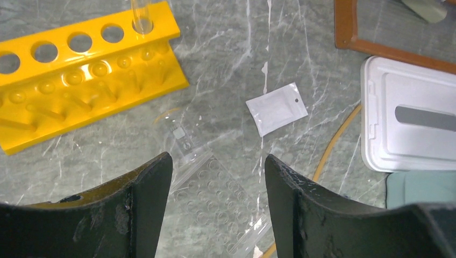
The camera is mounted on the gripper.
After a quarter turn to the left, which edge would the lid be closer to, the bottom or top?
=> Top.
Would a gripper entering from the right border of the photo reach the lid sooner than one entering from the left border?
=> Yes.
